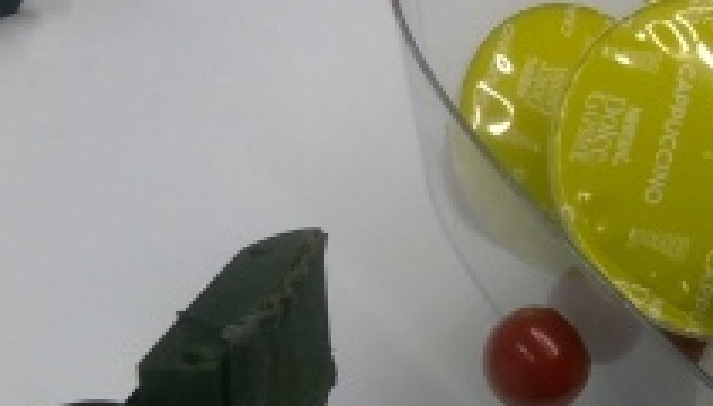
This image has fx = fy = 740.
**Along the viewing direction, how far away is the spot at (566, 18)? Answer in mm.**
Roughly 129mm.

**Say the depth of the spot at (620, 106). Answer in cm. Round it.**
Roughly 10cm.

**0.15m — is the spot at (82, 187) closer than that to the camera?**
Nope.

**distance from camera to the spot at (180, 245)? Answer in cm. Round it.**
Roughly 28cm.

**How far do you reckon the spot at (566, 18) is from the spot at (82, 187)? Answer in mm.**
Roughly 222mm.

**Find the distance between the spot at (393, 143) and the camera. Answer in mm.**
Roughly 308mm.

